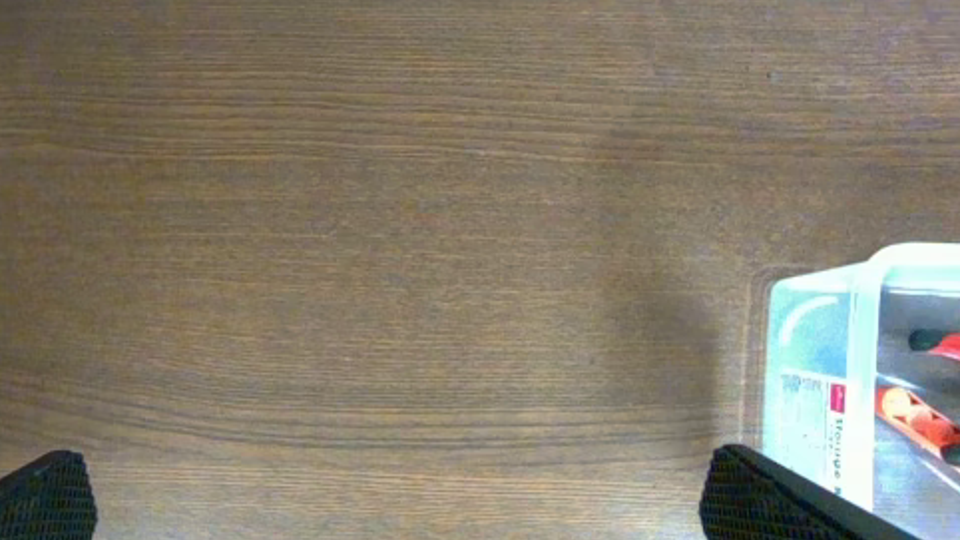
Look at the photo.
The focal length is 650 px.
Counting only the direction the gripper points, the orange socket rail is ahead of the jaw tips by 189 millimetres.
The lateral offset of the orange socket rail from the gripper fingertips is 259 millimetres to the right.
